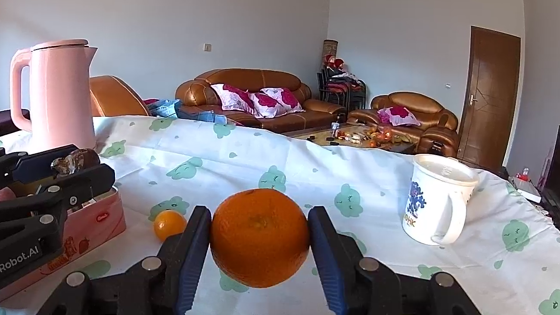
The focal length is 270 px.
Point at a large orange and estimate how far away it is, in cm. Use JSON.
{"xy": [260, 235], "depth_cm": 10.0}
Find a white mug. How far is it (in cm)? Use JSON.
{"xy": [442, 185], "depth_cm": 24.3}
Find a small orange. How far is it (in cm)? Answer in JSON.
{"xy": [169, 221], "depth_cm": 24.8}
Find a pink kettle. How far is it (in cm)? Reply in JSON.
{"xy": [59, 66], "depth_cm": 35.3}
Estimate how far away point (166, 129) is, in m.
0.495
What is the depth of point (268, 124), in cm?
253.4
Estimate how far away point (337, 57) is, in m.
4.373
